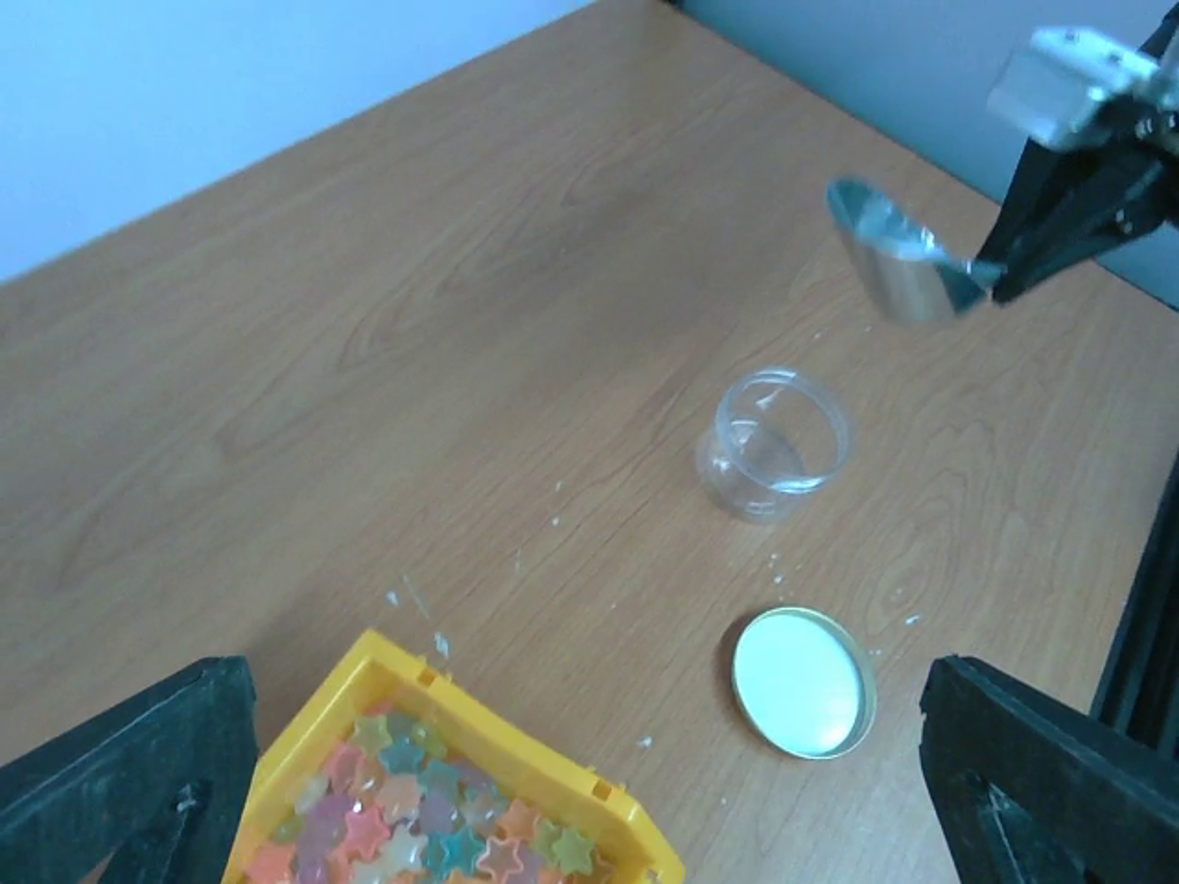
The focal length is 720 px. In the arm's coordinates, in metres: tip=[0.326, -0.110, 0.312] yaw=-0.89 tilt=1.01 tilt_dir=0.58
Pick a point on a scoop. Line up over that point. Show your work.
Scoop: at (914, 280)
Going straight down, the gripper lands at: (486, 849)
Gap right in the image ≈ 0.160 m
Gap up in the image ≈ 0.207 m
Image right, in the arm's axes = (cos(yaw), sin(yaw)) = (cos(-0.89), sin(-0.89)) = (0.629, -0.777)
Image up, in the arm's axes = (-sin(yaw), cos(yaw)) = (0.777, 0.629)
Move = gap right × image right + gap up × image up = 0.160 × (0.629, -0.777) + 0.207 × (0.777, 0.629) = (0.261, 0.006) m
New position = tip + move = (0.326, -0.110) + (0.261, 0.006) = (0.587, -0.104) m
Length of the move = √(0.261² + 0.006²) = 0.261 m
Lined up to begin with (within 0.02 m)? 0.261 ≥ 0.02, so no
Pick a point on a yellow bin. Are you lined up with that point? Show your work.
Yellow bin: at (374, 673)
Going straight down, the gripper lands at: (486, 849)
Gap right in the image ≈ -0.058 m
Gap up in the image ≈ 0.067 m
Image right, in the arm's axes = (cos(yaw), sin(yaw)) = (cos(-0.89), sin(-0.89)) = (0.629, -0.777)
Image up, in the arm's axes = (-sin(yaw), cos(yaw)) = (0.777, 0.629)
Move = gap right × image right + gap up × image up = -0.058 × (0.629, -0.777) + 0.067 × (0.777, 0.629) = (0.016, 0.087) m
New position = tip + move = (0.326, -0.110) + (0.016, 0.087) = (0.342, -0.023) m
Length of the move = √(0.016² + 0.087²) = 0.088 m
Lined up (within 0.02 m)? 0.088 ≥ 0.02, so no
